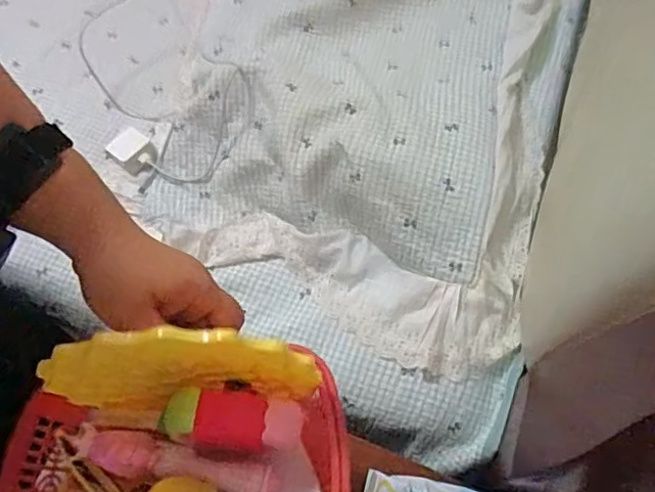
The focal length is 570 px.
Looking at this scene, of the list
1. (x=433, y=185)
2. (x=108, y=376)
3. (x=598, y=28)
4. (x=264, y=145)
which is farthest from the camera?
(x=598, y=28)

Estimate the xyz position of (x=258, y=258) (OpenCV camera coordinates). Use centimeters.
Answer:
(-8.4, 1.4, 70.2)

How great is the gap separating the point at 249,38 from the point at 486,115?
37.2 centimetres

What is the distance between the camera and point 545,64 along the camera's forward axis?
2.484 feet

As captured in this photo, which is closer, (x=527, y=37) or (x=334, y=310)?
(x=334, y=310)

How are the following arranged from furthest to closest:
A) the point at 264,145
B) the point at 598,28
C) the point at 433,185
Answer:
the point at 598,28 > the point at 264,145 > the point at 433,185

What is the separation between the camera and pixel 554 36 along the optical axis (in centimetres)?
78.5

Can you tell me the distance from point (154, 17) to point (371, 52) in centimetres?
39.2

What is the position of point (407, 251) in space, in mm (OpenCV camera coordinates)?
(88, 5, 626)

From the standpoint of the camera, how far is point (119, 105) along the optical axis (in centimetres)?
83.0

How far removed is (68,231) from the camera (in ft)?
1.219

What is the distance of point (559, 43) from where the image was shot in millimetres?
790

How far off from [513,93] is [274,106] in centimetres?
29.9

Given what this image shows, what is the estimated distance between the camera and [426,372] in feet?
1.970

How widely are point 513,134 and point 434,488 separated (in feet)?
1.313

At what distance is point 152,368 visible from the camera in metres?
0.372

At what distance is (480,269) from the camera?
1.983ft

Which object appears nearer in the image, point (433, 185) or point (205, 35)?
point (433, 185)

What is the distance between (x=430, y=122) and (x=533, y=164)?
5.54 inches

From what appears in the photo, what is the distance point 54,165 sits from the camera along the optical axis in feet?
1.192

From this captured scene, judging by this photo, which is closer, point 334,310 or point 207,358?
point 207,358

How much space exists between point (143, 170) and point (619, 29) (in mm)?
719

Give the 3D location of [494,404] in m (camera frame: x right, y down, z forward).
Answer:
(0.176, 0.166, 0.608)
